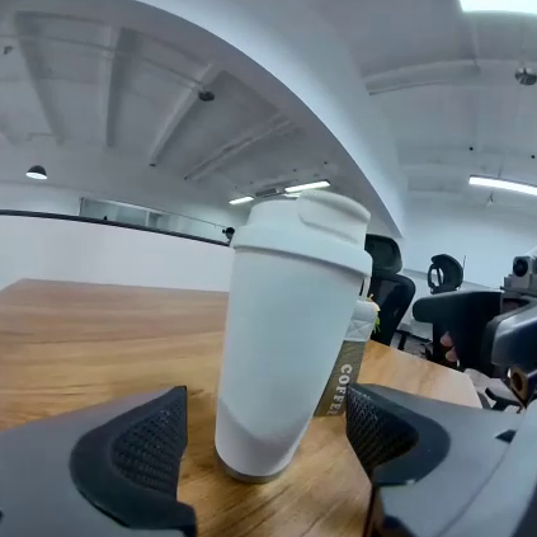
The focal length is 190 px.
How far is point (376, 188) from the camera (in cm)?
214.8
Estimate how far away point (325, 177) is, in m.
3.985
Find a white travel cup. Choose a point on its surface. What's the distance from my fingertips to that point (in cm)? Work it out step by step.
Where the fingertips would meet: at (281, 383), depth ≈ 11.0 cm
White travel cup: at (301, 267), depth ≈ 8.3 cm
Ahead = object depth - fingertip depth = 8.3 - 11.0 = -2.7 cm
Right of the fingertips ≈ 0.7 cm
Down from the fingertips ≈ -6.6 cm
Total distance = √(ahead² + right² + down²) = √((-2.7)² + 0.7² + (-6.6)²) = 7.2 cm
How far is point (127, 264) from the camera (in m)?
0.650
